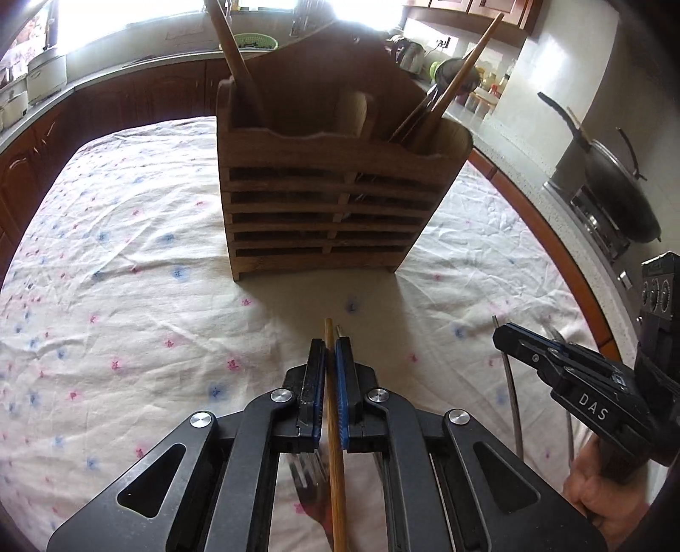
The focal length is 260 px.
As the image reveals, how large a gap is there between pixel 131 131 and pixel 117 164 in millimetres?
112

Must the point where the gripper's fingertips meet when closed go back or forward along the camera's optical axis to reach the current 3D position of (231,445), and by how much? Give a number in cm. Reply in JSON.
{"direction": "back", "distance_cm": 7.3}

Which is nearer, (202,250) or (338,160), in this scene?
(338,160)

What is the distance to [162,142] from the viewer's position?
288 mm

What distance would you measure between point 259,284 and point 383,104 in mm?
161

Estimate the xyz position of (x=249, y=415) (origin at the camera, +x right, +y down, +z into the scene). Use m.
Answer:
(-0.022, 0.038, 0.064)

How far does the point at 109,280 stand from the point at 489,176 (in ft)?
2.325

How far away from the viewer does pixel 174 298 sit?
0.546ft

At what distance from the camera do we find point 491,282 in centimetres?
25.3

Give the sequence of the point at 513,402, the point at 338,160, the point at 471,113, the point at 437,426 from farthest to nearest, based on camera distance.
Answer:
the point at 471,113, the point at 513,402, the point at 338,160, the point at 437,426

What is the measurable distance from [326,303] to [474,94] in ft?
3.721

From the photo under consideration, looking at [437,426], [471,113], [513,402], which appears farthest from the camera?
[471,113]

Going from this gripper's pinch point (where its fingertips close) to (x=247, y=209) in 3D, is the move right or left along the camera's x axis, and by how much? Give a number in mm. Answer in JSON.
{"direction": "left", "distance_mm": 45}

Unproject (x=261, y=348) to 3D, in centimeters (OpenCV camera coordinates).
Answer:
(-4.3, 4.5, 16.2)

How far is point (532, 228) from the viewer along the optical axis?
0.417 meters

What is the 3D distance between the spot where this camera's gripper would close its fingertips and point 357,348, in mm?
53

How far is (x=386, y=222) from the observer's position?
177 millimetres

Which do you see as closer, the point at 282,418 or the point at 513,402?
the point at 282,418

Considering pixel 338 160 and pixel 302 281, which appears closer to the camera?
pixel 338 160

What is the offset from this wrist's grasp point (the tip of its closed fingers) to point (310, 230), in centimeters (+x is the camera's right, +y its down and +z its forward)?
(-1.0, -6.6, 3.8)

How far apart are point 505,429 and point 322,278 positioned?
0.673 feet

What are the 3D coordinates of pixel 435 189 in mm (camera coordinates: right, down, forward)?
(72, -59, 157)

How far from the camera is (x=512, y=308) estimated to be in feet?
0.778

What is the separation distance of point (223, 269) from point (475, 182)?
0.454 m

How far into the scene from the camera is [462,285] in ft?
0.780

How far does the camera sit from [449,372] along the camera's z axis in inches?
7.07

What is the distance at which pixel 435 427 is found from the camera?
0.061m
